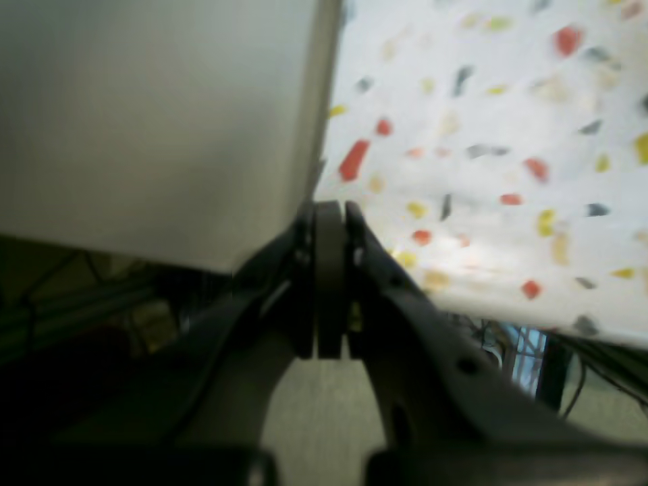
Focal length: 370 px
Identify whichever of the surface at (426, 339) and the surface at (335, 348) lies farther from the camera. Of the two, the surface at (426, 339) and the surface at (335, 348), the farther is the surface at (335, 348).
Between the surface at (15, 173) and the surface at (551, 245), which is nearer the lens? The nearer to the camera, of the surface at (551, 245) and the surface at (15, 173), is the surface at (551, 245).
Is the surface at (165, 36) in excess of 10 centimeters from the lens? Yes
Between the surface at (611, 241) and the surface at (335, 348), how far is it? Answer in centimeters. Measured point to point, the surface at (335, 348) and the surface at (611, 241) are 15.1 centimeters apart.
Find the depth of the surface at (59, 158). Answer in centimeters. From the lens, the surface at (59, 158) is about 19.3 centimeters away.
